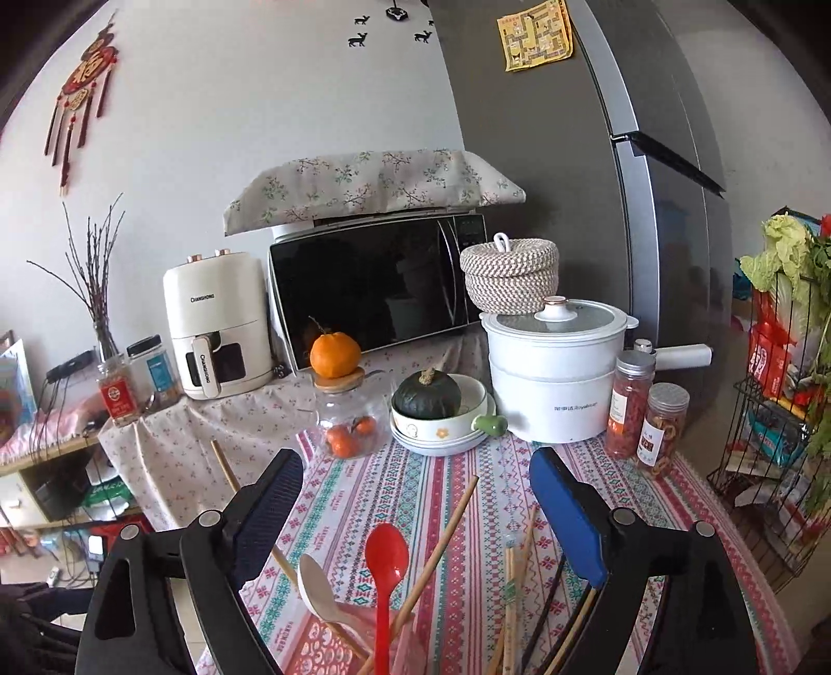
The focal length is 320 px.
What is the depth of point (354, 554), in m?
0.316
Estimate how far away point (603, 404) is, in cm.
39.7
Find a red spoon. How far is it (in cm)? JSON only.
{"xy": [388, 554], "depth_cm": 15.3}
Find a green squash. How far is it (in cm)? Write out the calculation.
Position in the image: (428, 394)
Endpoints: (394, 393), (460, 393)
Size in the image = 460 - 394 = 66 px
Actual size ≈ 9.9 cm
Distance from the camera = focal length · actual size / size in the image = 320 · 9.9 / 66 = 48.0 cm
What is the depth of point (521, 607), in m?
0.225
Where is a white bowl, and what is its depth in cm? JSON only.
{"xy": [445, 430], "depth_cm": 43.6}
